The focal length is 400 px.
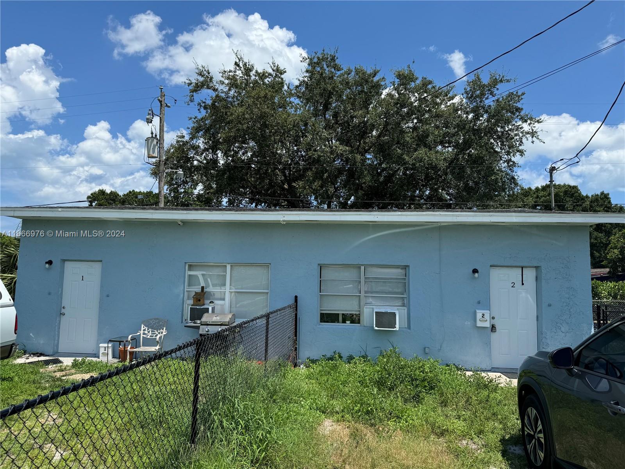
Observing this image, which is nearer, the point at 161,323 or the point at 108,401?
the point at 108,401

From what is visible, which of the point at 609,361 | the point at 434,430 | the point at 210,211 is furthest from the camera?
the point at 210,211

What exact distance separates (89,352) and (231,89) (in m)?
15.4

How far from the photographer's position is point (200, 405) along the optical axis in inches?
144

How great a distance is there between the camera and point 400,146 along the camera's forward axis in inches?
728

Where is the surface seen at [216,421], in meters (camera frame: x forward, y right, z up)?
(3.61, -0.86, -1.68)

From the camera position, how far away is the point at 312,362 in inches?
314

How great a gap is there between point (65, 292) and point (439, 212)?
8.11 m

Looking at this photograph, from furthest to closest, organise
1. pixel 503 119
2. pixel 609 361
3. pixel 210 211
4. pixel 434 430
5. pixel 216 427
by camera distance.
pixel 503 119 → pixel 210 211 → pixel 434 430 → pixel 216 427 → pixel 609 361

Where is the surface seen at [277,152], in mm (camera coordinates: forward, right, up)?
(19594, -1678, 3973)

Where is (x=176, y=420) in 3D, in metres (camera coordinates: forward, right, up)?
(3.36, -1.13, -1.55)

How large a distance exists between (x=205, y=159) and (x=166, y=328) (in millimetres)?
14026

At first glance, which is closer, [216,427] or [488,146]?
[216,427]

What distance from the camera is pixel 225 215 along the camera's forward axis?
8.19 meters

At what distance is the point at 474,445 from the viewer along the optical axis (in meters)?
4.45

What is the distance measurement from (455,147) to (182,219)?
14761 millimetres

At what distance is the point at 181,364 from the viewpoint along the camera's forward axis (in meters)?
3.78

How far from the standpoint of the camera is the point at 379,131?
19094 millimetres

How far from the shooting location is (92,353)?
8.62m

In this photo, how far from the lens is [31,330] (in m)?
8.65

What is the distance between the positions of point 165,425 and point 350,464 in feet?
5.75

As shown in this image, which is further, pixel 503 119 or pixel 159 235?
pixel 503 119

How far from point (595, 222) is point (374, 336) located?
4807 mm
